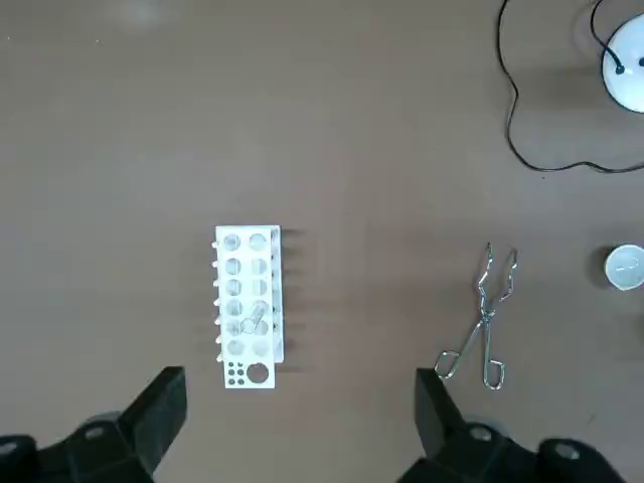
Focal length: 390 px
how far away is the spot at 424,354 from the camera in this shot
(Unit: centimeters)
62.6 cm
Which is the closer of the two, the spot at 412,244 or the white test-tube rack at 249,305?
the white test-tube rack at 249,305
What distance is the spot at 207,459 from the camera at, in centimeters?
65.6 cm
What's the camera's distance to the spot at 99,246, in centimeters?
62.2 cm
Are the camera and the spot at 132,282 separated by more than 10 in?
yes
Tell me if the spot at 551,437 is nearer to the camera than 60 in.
yes
